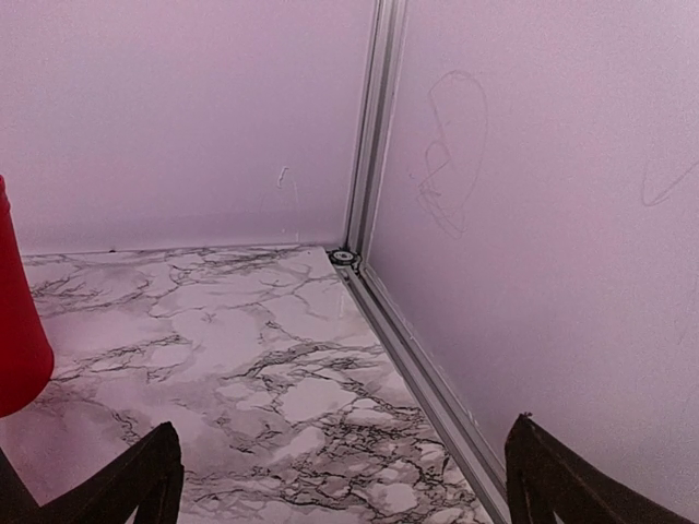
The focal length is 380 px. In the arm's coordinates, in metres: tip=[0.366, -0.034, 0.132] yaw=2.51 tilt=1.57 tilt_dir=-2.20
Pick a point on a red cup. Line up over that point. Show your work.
Red cup: at (25, 349)
Where the gripper would land: below the picture
Error right in the picture ≈ -0.222 m
Error up in the picture ≈ 0.092 m
Picture right, in the arm's axes = (cos(yaw), sin(yaw)) = (cos(2.51), sin(2.51)) = (-0.807, 0.590)
Picture up, in the arm's axes = (-sin(yaw), cos(yaw)) = (-0.590, -0.807)
Move = error right × picture right + error up × picture up = -0.222 × (-0.807, 0.590) + 0.092 × (-0.590, -0.807) = (0.125, -0.205) m
New position = tip + move = (0.366, -0.034) + (0.125, -0.205) = (0.491, -0.239) m
Length of the move = √(0.125² + (-0.205)²) = 0.240 m
Lined up to begin with (within 0.02 m)? 0.240 ≥ 0.02, so no
